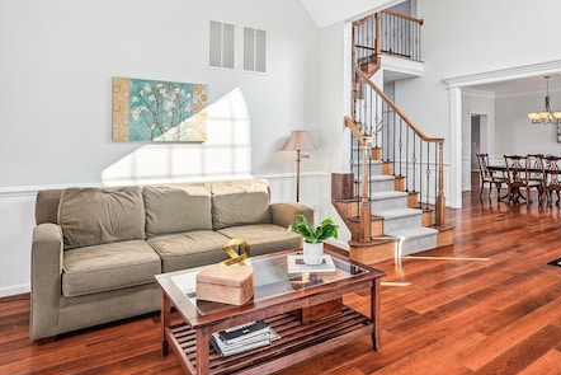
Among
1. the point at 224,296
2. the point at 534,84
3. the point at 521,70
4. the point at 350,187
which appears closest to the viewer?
the point at 224,296

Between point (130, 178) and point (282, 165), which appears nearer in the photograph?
point (130, 178)

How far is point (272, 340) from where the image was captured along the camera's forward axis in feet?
7.08

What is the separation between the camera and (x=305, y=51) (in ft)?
15.4

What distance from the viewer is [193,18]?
13.0 feet

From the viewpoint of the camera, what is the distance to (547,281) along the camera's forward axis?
3415 mm

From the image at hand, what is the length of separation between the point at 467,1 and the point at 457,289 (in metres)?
5.99

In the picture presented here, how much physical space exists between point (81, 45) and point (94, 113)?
23.3 inches

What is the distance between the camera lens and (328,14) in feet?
14.7

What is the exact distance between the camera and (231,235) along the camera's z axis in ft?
11.1

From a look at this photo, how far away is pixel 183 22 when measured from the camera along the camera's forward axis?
3.91 metres

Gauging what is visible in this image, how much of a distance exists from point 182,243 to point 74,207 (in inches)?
33.9

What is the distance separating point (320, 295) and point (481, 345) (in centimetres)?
112

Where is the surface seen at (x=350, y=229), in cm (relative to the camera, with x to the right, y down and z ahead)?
(80, 46, 442)

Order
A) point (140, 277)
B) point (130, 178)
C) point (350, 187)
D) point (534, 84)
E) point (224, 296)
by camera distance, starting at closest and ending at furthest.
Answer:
point (224, 296)
point (140, 277)
point (130, 178)
point (350, 187)
point (534, 84)

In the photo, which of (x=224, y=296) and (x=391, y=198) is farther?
(x=391, y=198)

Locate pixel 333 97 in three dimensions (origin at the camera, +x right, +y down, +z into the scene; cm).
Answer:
(63, -107, 459)

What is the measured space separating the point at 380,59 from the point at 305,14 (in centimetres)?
271

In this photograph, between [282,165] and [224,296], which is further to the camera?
[282,165]

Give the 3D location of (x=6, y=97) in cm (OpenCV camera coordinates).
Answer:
(-217, -72, 325)

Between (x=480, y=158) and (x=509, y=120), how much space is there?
129 inches

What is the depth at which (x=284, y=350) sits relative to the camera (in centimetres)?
212

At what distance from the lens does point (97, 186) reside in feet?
12.0
